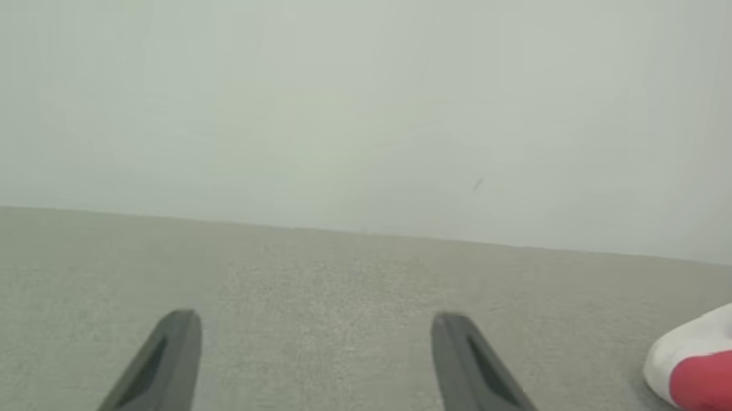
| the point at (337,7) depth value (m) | 0.603 |
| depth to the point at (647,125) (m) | 0.696 |
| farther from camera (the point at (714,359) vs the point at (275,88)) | point at (275,88) |
